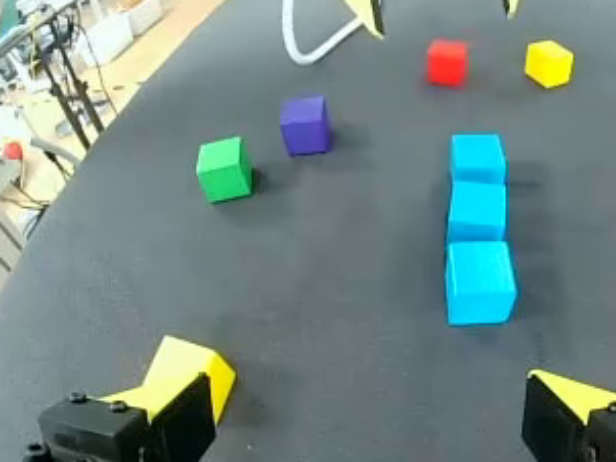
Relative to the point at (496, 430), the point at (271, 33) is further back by 31 cm.
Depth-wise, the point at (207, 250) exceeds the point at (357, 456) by 10 cm.
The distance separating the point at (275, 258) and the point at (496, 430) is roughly 15 cm.
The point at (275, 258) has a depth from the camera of 26 cm.
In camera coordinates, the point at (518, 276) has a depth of 21 cm.
